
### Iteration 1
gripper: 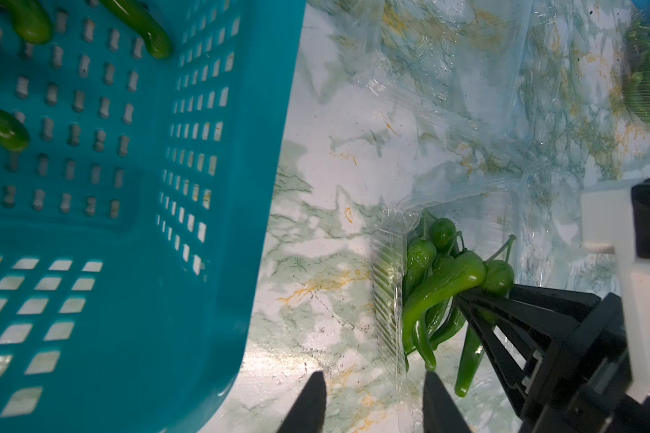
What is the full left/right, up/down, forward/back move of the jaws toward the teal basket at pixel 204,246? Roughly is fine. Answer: 53 mm to the left, 37 mm up, 21 mm forward

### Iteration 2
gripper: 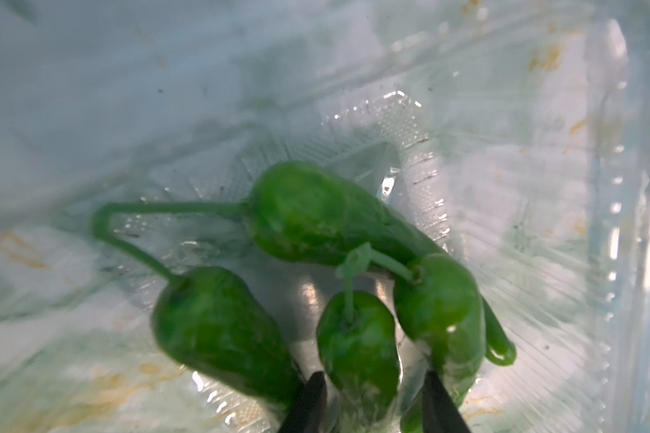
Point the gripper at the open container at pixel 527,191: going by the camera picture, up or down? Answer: up

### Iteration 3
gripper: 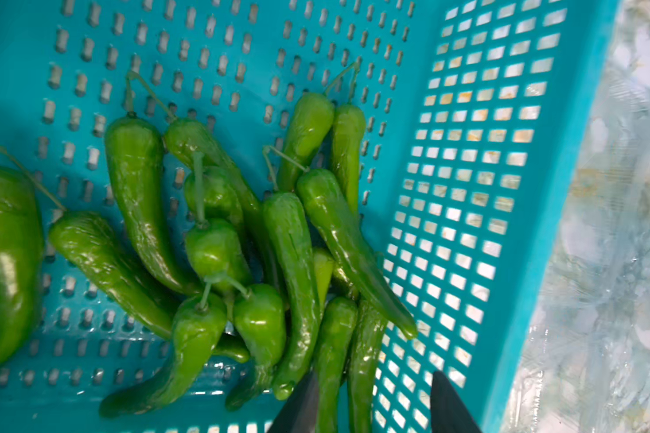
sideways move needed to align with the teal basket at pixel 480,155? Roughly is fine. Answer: 66 mm to the right
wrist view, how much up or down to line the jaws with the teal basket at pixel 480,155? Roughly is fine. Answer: 42 mm up
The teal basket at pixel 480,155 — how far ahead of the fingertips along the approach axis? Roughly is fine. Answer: 107 mm

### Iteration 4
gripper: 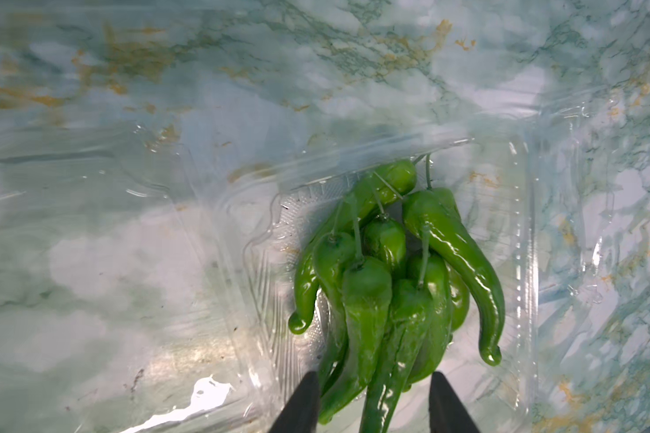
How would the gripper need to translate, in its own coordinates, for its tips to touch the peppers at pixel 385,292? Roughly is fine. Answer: 8 mm to the right, 2 mm up, 43 mm forward

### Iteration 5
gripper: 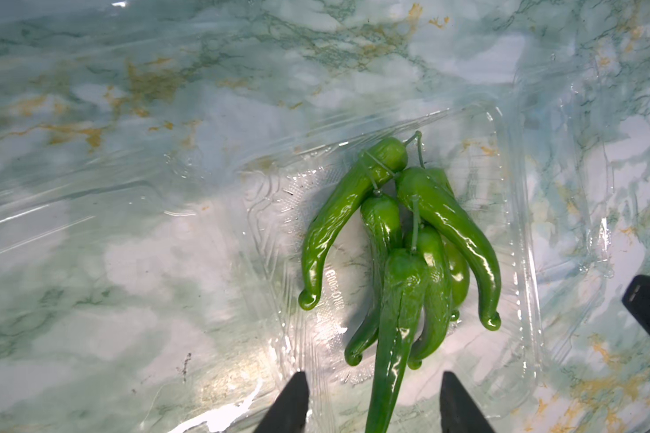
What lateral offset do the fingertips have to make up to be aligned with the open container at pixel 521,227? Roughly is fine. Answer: 118 mm to the right

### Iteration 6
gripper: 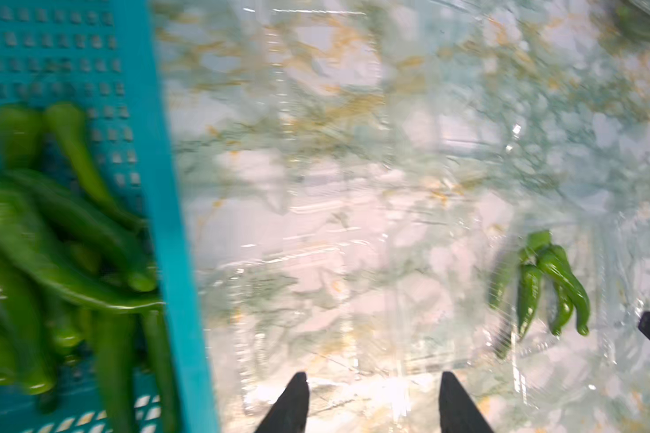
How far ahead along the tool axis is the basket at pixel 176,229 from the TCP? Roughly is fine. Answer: 60 mm
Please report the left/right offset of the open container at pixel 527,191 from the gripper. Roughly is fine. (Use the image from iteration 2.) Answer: 63 mm to the right
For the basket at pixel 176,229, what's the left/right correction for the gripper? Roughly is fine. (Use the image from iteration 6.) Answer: 89 mm to the left
